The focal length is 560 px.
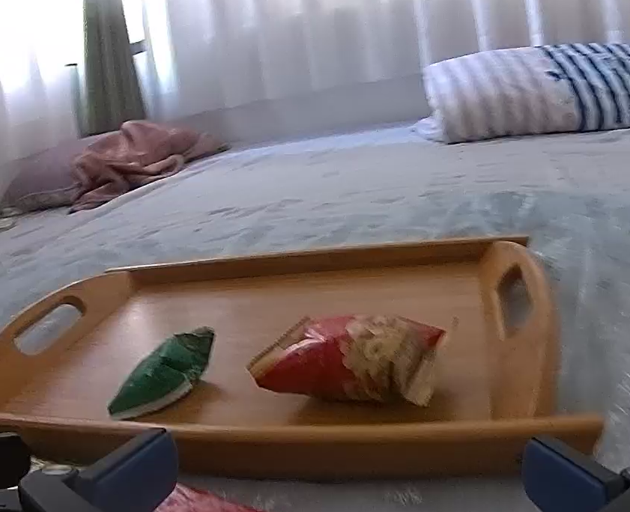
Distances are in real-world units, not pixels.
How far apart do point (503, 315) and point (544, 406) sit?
113mm

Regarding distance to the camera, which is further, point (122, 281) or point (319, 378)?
point (122, 281)

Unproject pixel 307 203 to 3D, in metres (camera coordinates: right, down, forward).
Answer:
(-0.010, -0.070, 0.750)

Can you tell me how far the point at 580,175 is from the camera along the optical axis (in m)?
0.726

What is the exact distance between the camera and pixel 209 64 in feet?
5.970

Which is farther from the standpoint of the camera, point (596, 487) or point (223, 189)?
point (223, 189)

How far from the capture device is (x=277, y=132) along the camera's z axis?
1.845 meters

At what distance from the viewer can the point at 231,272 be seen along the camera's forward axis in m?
0.475

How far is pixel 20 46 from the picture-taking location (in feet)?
4.628

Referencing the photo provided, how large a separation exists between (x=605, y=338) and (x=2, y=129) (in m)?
1.557

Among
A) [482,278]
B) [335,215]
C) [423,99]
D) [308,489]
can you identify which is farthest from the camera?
[423,99]

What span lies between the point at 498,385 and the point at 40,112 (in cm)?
162.7

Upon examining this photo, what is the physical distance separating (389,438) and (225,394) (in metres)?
0.120

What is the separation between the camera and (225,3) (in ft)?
5.688

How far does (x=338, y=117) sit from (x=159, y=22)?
72.1 centimetres

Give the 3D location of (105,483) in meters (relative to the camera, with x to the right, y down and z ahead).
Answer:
(-0.041, 0.043, 0.096)

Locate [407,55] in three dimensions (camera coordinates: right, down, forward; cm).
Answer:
(27.8, -63.2, 165.3)

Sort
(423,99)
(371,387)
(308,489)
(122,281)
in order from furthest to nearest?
(423,99), (122,281), (371,387), (308,489)

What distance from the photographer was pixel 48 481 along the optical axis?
0.083 meters

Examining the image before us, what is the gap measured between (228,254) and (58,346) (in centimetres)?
22.5

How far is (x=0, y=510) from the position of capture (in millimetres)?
75

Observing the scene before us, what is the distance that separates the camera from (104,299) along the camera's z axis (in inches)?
17.85

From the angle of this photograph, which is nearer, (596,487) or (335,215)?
(596,487)
